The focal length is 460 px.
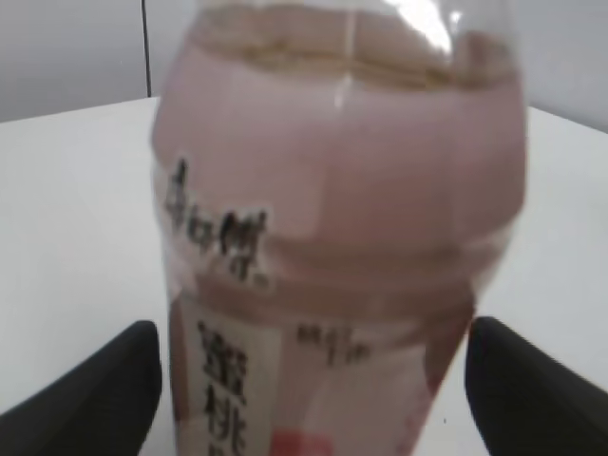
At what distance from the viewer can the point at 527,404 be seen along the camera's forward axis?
0.09 metres

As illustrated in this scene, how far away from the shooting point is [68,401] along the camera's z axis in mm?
81

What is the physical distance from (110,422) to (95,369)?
0.01 metres

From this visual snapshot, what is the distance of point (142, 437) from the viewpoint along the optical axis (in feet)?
0.35

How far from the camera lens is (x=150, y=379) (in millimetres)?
111

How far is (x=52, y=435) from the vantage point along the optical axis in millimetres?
72

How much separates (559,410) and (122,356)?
0.08 meters

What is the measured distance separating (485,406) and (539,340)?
0.13m

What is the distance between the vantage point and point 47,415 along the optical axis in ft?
0.25

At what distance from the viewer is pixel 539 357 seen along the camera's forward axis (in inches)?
3.75

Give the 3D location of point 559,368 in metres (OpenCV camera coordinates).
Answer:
(0.049, 0.030, 0.092)

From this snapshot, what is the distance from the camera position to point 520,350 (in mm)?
98

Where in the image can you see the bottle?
[337, 238]

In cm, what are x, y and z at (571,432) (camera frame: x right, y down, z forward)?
(4.3, 3.5, 7.6)
